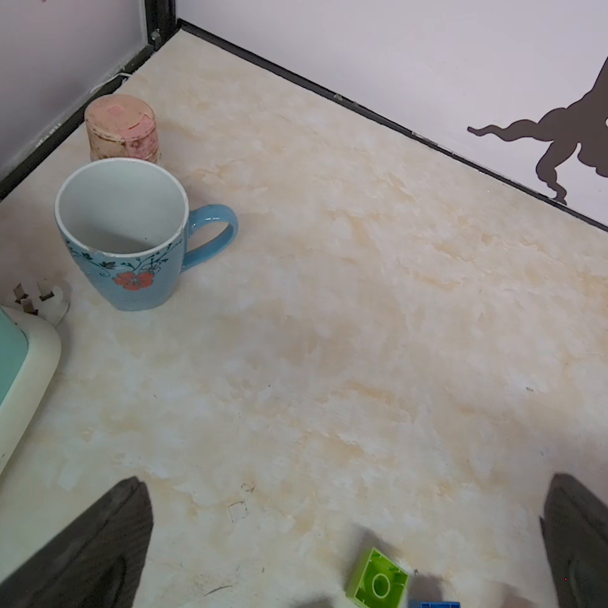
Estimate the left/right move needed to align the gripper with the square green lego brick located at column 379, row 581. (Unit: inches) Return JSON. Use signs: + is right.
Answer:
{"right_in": 1.1}
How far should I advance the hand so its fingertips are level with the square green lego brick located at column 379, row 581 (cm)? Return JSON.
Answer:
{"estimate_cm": 10.5}
